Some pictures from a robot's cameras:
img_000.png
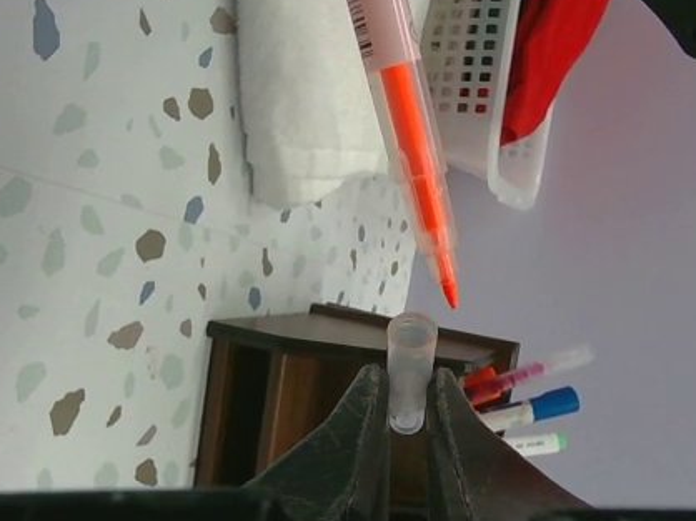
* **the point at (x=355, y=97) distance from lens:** 38.9 centimeters.
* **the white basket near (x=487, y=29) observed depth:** 43.4 centimeters.
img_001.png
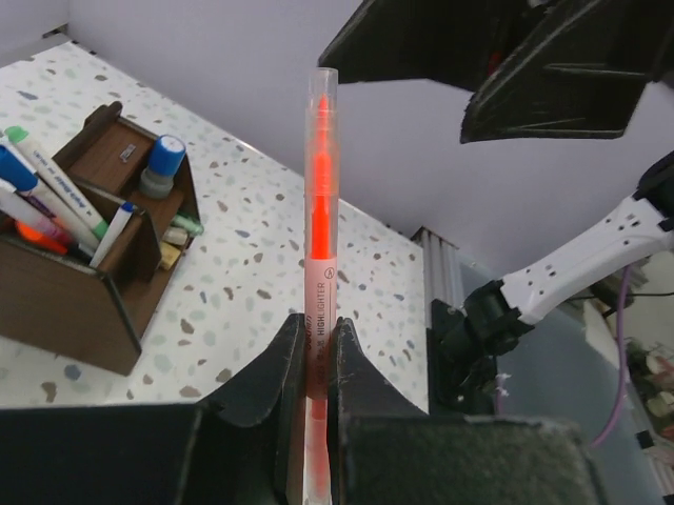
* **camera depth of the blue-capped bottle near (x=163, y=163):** 39.5 centimeters.
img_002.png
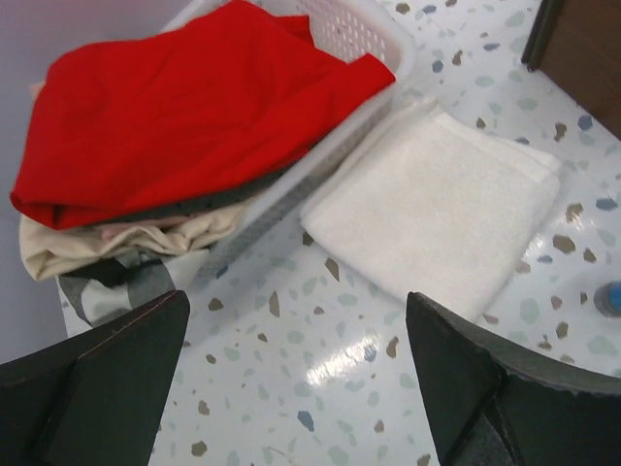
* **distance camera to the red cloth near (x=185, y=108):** 34.1 centimeters.
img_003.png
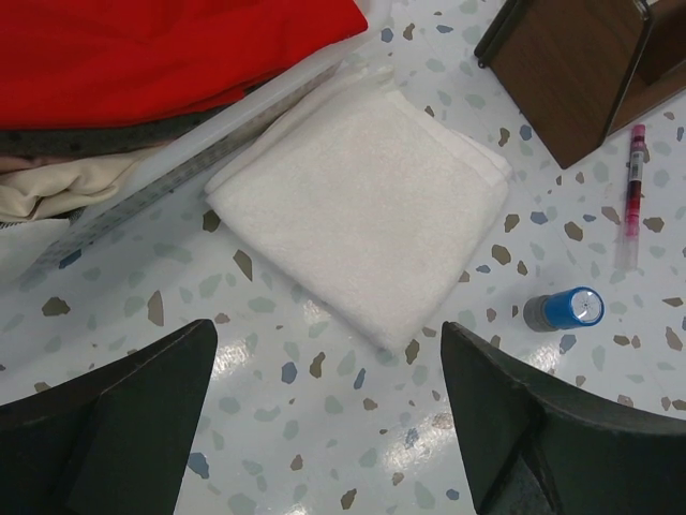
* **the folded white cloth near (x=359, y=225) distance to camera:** 31.3 centimeters.
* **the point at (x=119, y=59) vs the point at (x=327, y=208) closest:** The point at (x=119, y=59).
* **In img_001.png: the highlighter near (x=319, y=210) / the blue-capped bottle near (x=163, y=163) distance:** 33.4 centimeters.
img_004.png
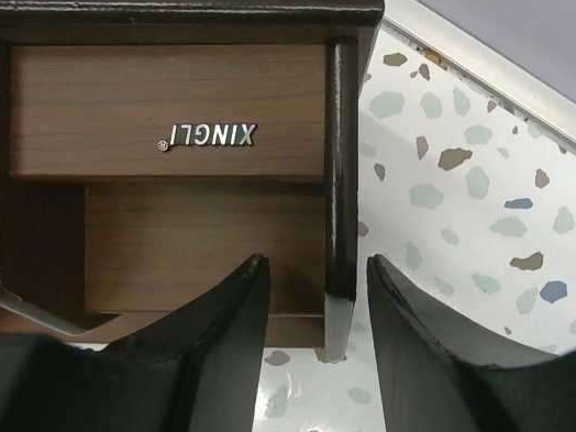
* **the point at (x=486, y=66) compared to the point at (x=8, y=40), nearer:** The point at (x=8, y=40).
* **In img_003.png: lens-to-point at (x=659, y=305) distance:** 35.2 centimeters.
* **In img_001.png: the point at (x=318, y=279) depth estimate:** 12.1 centimeters.
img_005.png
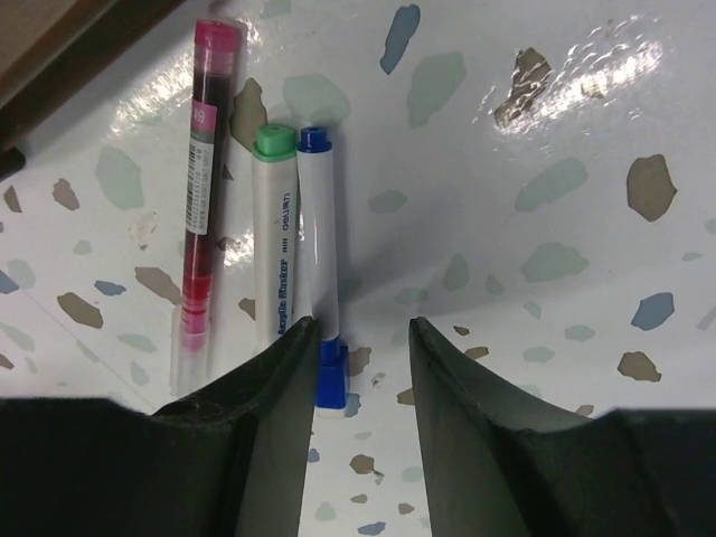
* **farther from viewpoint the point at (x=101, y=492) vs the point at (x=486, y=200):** The point at (x=486, y=200).
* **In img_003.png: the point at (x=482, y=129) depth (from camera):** 37.5 centimeters.
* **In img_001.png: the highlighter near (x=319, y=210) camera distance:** 11.7 centimeters.
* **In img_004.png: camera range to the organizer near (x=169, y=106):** 12.7 centimeters.
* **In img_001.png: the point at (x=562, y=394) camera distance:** 76.2 centimeters.
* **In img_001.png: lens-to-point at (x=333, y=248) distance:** 12.2 centimeters.
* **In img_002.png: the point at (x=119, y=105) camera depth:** 33.8 centimeters.
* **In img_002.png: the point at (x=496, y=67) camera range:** 39.2 centimeters.
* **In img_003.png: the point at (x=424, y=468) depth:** 30.7 centimeters.
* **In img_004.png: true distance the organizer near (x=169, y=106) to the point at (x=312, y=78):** 4.2 centimeters.
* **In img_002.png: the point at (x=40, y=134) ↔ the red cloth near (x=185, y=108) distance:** 11.6 centimeters.
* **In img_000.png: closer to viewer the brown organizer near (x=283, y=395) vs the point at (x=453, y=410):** The point at (x=453, y=410).
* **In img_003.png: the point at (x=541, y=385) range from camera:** 8.8 centimeters.
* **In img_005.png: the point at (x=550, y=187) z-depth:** 12.5 centimeters.
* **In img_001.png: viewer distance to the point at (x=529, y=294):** 53.0 centimeters.
